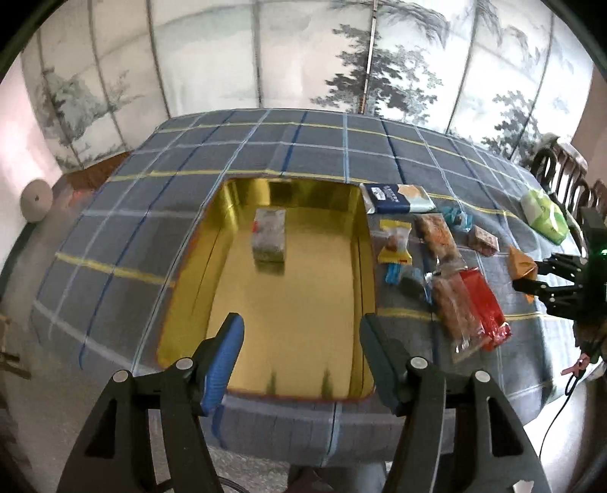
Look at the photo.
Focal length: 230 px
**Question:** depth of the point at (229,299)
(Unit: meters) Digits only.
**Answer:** 0.237

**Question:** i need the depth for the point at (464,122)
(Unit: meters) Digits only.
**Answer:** 0.867

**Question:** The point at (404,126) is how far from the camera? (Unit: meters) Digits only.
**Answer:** 0.532

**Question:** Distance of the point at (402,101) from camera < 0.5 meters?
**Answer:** nope

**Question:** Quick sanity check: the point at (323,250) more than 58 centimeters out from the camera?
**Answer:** nope

